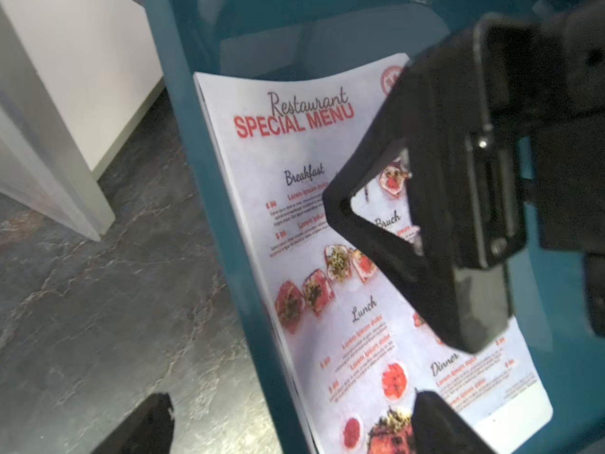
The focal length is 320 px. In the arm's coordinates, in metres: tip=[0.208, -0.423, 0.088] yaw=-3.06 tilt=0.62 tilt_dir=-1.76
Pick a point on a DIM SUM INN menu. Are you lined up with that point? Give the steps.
DIM SUM INN menu: pixel (364, 354)
Going straight down, the gripper lands at: (259, 353)
Offset right in the picture ~ 0.046 m
Offset up in the picture ~ 0.003 m
Picture right, in the arm's axes = (cos(yaw), sin(yaw)) = (cos(-3.06), sin(-3.06)) = (-0.997, -0.082)
Picture up, in the arm's axes = (-sin(yaw), cos(yaw)) = (0.082, -0.997)
Move = offset right * picture right + offset up * picture up = 0.046 * (-0.997, -0.082) + 0.003 * (0.082, -0.997) = (-0.046, -0.007) m
New position = tip + move = (0.208, -0.423) + (-0.046, -0.007) = (0.162, -0.430) m
Length of the move = sqrt((-0.046)**2 + (-0.007)**2) = 0.047 m
Lined up (within 0.02 m)? 0.047 >= 0.02, so no
